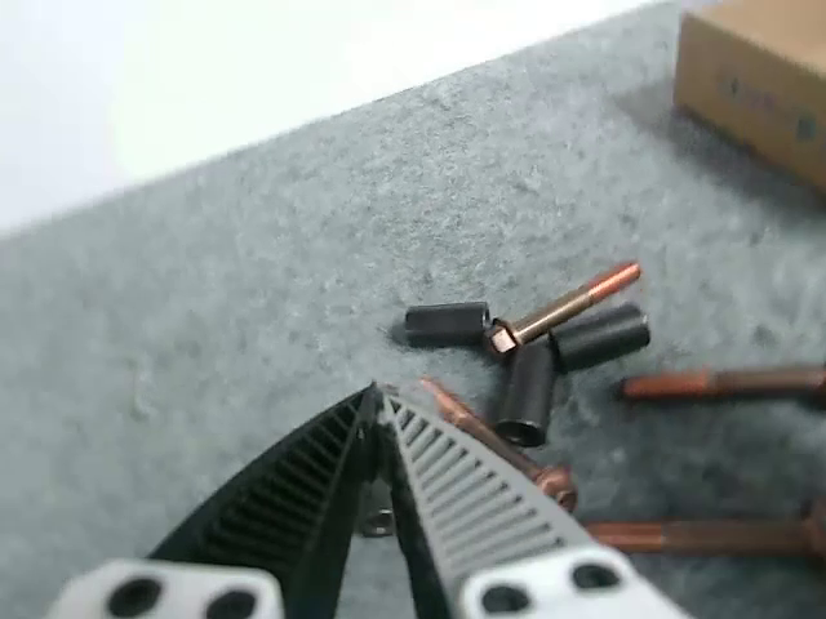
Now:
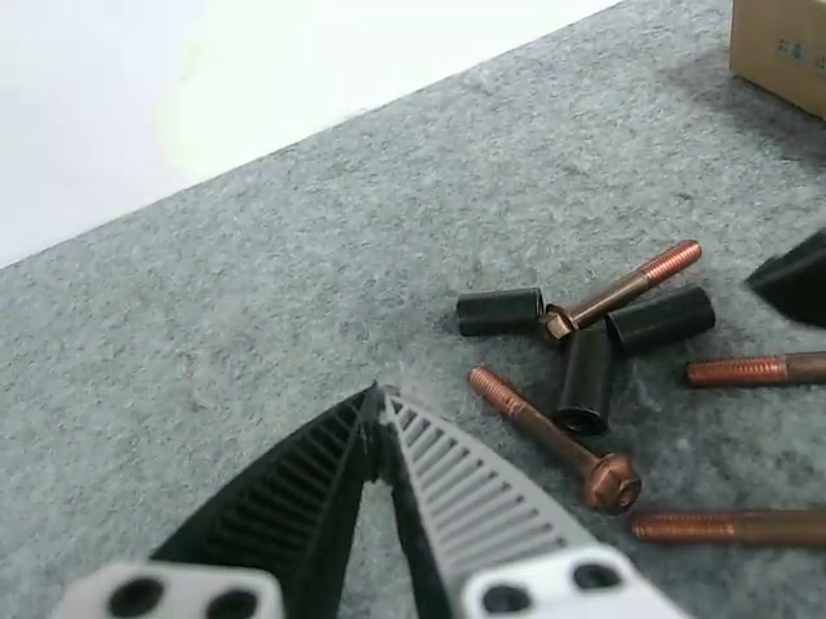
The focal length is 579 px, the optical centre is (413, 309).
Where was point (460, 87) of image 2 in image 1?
[418, 99]
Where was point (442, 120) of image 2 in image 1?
[398, 131]
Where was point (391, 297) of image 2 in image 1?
[341, 306]
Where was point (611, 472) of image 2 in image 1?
[549, 484]
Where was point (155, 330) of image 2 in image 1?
[97, 334]
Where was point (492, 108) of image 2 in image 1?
[448, 123]
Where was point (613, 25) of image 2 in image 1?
[566, 49]
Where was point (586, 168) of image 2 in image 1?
[536, 187]
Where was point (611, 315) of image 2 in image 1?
[553, 330]
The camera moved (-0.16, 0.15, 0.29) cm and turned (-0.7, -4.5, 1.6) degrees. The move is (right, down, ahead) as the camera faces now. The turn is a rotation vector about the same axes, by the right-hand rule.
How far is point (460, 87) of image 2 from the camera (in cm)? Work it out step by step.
Match in image 1: (418, 99)
Lens distortion: small
Corrected for the turn = (418, 99) rotated by (0.7, 4.5, -1.6) degrees = (458, 90)
Parallax in y = 90 - 87 = 3 px, too small to triangulate
Depth by eye ≈ 40.5 cm
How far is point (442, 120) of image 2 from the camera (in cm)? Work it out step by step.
Match in image 1: (398, 131)
Lens distortion: small
Corrected for the turn = (398, 131) rotated by (0.7, 4.5, -1.6) degrees = (438, 123)
Parallax in x = 438 - 442 = -4 px, too small to triangulate
Depth by eye ≈ 38.1 cm
